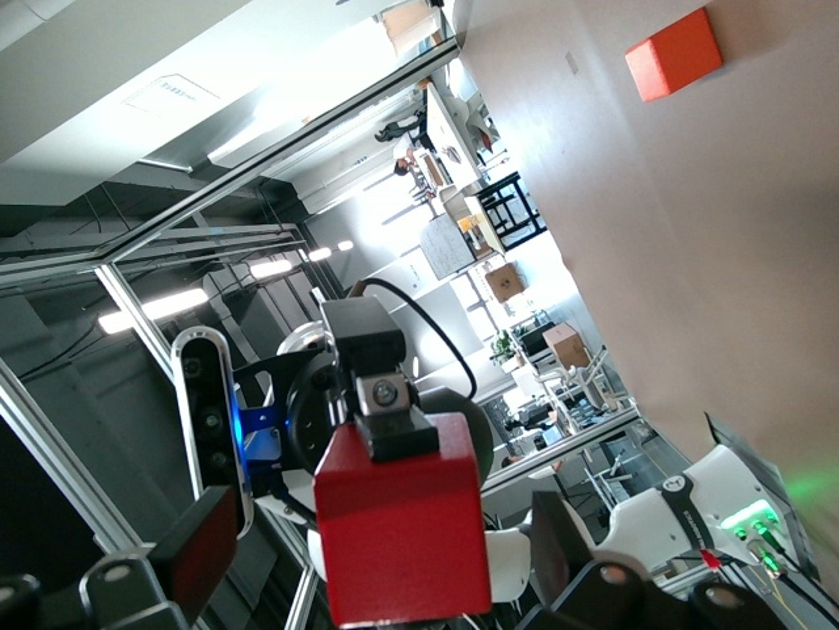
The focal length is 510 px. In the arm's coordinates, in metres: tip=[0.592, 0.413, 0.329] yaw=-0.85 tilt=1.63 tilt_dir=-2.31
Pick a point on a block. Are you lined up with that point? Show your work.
Block: pixel (401, 526)
Going straight down, the gripper lands at: (472, 460)
Offset right in the picture ≈ 0.003 m
Offset up in the picture ≈ 0.011 m (measured in the arm's xy plane; from this camera angle, the point appears below the landing spot)
Picture right, in the arm's axes = (cos(yaw), sin(yaw)) = (cos(-0.85), sin(-0.85)) = (0.660, -0.751)
Picture up, in the arm's axes = (-sin(yaw), cos(yaw)) = (0.751, 0.660)
Move = offset right × picture right + offset up × picture up = 0.003 × (0.660, -0.751) + 0.011 × (0.751, 0.660) = (0.010, 0.005) m
Target = tip + move = (0.592, 0.413) + (0.010, 0.005) = (0.602, 0.418) m
Distance to move = √(0.010² + 0.005²) = 0.011 m
Lined up (within 0.02 m)? 0.011 < 0.02, so yes
